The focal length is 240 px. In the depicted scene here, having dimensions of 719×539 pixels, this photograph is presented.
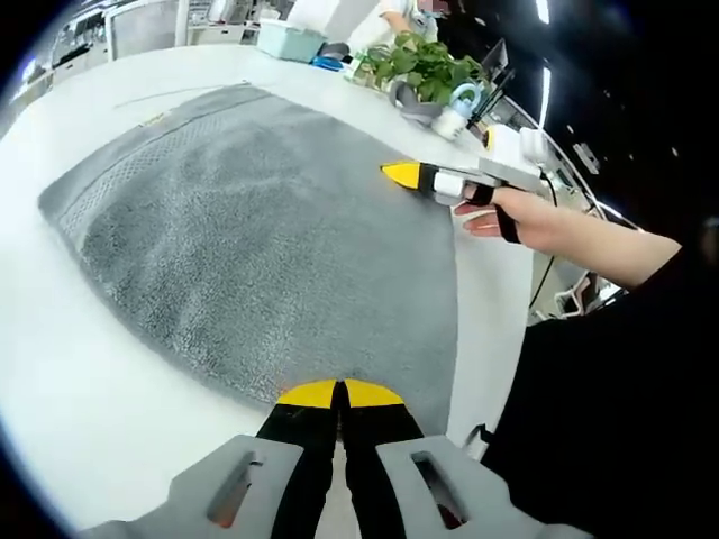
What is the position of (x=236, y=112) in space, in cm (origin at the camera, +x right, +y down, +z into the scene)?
(-12.9, -18.4, 20.6)

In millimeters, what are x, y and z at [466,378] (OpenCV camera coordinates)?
(95, 85, 160)

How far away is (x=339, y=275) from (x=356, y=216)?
6.2 centimetres

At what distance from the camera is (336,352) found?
0.122 metres

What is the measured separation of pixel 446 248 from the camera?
0.231 metres

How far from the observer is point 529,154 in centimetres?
16.8

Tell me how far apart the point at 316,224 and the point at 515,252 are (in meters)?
0.388

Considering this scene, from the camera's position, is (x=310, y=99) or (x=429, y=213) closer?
(x=429, y=213)

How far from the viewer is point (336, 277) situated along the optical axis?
5.79 inches

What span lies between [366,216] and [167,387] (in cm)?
18.2

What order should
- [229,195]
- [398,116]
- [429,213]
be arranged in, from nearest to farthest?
[229,195] < [429,213] < [398,116]

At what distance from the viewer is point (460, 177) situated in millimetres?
210

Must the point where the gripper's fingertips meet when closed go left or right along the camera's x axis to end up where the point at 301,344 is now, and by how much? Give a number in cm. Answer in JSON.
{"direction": "left", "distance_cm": 2.1}

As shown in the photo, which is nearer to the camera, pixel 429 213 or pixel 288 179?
pixel 288 179

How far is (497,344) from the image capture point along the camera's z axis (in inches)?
7.85

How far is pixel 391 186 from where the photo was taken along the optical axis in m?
0.244

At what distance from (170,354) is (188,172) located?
0.127 m

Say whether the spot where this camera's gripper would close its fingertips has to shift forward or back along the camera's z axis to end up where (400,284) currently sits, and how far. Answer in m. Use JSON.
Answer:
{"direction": "forward", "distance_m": 0.045}

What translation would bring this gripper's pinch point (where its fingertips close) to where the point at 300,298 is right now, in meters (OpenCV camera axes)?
(-0.024, -0.036, 0.005)

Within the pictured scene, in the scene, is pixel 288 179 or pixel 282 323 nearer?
pixel 282 323

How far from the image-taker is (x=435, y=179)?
0.738ft

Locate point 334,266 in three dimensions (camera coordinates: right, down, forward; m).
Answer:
(-0.009, -0.004, 0.151)

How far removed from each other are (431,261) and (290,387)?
0.160 m

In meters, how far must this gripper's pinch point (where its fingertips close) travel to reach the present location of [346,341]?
0.013

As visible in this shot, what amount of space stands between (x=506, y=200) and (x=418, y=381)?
0.195 m

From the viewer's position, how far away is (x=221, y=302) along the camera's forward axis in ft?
0.352

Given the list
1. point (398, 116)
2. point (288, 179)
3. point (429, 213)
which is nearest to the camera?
point (288, 179)
